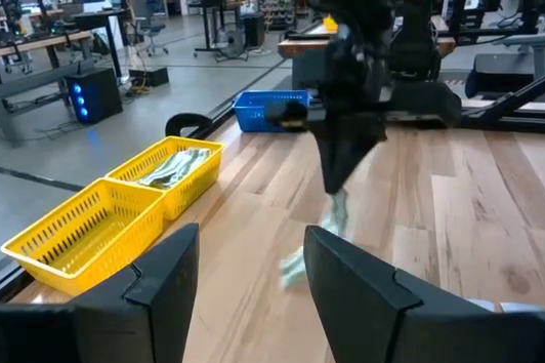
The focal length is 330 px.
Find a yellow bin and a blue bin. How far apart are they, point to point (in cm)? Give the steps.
Yellow bin: pixel (81, 244), depth ≈ 42.2 cm
Blue bin: pixel (251, 98), depth ≈ 74.6 cm
Offset in the image plane ≈ 36.4 cm
Depth offset = 74.6 − 42.2 = 32.4 cm
Straight-line distance = √(offset in the image plane² + depth offset²) = √(36.4² + 32.4²) = 48.7 cm
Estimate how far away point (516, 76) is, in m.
1.77
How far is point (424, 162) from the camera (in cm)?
53.7
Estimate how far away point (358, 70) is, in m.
0.30
